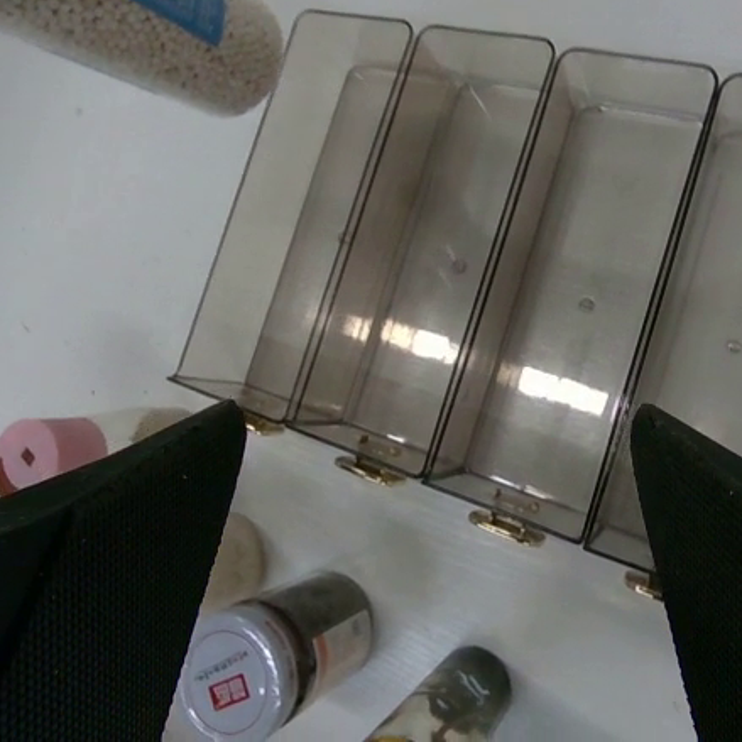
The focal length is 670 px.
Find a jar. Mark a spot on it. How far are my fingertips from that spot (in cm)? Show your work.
Where the fingertips would meet: at (435, 417), depth ≈ 14.9 cm
Jar: at (271, 653), depth ≈ 29.4 cm
Ahead = object depth - fingertip depth = 29.4 - 14.9 = 14.5 cm
Right of the fingertips ≈ -7.9 cm
Down from the fingertips ≈ 12.4 cm
Total distance = √(ahead² + right² + down²) = √(14.5² + (-7.9)² + 12.4²) = 20.6 cm
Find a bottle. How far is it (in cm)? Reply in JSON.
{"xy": [458, 707], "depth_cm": 30.2}
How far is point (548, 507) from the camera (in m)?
0.34
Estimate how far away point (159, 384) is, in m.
0.45
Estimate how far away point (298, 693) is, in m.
0.30
